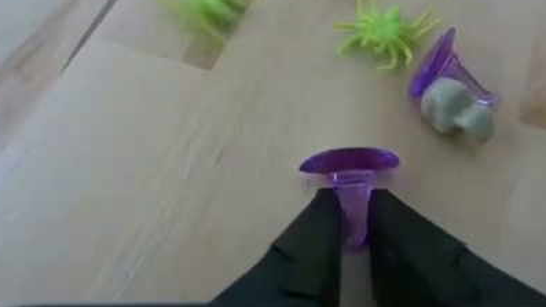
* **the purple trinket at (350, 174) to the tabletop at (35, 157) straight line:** 7.7 centimeters
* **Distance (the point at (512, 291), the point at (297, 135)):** 5.9 centimeters
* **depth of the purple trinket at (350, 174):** 10.0 centimeters
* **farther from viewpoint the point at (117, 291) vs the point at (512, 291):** The point at (117, 291)
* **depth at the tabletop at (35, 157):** 11.4 centimeters
